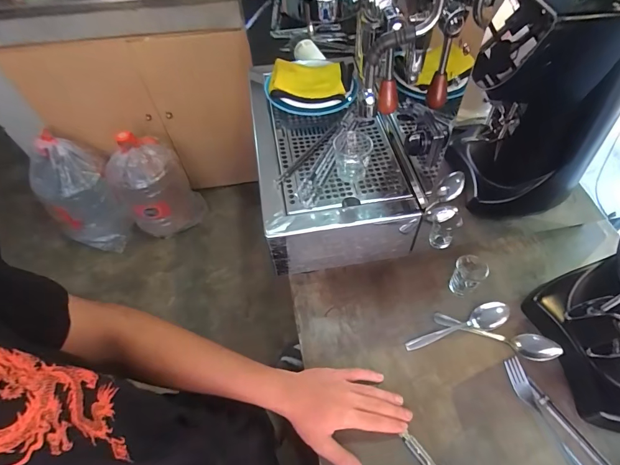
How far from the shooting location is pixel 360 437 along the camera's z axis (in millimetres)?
454

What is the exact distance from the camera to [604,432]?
428mm

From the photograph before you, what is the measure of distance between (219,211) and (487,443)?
5.284 feet

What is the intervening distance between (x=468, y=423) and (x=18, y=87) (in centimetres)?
177.8

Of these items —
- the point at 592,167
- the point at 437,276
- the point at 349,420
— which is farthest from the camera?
the point at 592,167

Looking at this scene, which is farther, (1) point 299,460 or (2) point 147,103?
(2) point 147,103

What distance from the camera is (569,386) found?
45.4 cm

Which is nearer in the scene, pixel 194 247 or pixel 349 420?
pixel 349 420

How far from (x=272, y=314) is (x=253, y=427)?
3.459 ft

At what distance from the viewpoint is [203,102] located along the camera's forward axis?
1499mm

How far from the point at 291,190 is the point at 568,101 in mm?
422

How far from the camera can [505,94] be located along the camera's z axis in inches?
20.78

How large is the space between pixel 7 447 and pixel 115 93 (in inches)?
62.02

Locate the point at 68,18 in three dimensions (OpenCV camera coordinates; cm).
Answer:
(-83.6, -74.4, 128.9)

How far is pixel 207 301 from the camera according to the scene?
1519 millimetres

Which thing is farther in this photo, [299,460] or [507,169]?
[299,460]

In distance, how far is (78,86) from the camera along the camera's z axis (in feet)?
4.677

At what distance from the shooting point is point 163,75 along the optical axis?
4.693 feet

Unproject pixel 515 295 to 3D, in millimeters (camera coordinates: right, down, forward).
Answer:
(338, 104, 555)

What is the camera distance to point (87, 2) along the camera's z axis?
1.262 m

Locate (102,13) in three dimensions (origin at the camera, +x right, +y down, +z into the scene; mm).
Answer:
(-706, -749, 1264)

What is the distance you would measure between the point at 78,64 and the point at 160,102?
288mm

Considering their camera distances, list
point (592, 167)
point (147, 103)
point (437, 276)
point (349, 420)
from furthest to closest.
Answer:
point (147, 103)
point (592, 167)
point (437, 276)
point (349, 420)
